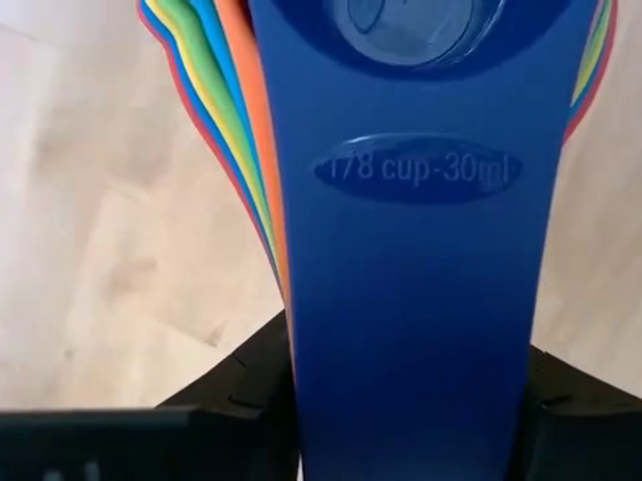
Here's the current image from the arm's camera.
Does the spot at (553, 261) appear deeper in the image than the spot at (142, 119)? Yes or no?
Answer: no
What's the z-distance of the spot at (72, 449) from the camera?
Answer: That's 3.6 cm.
What's the distance from my viewpoint to the dark blue handle at pixel (412, 361)?
Answer: The camera is 6.2 cm from the dark blue handle at pixel (412, 361).
Now determine: the spot at (121, 238) or the spot at (606, 393), which is farther from the camera?
Answer: The spot at (121, 238), by depth.
